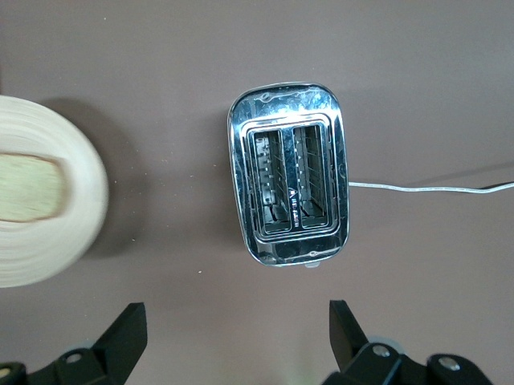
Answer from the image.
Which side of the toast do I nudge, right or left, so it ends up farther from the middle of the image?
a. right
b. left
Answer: a
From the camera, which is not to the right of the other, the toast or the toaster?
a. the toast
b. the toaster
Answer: a
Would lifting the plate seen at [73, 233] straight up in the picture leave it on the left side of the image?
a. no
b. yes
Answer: b
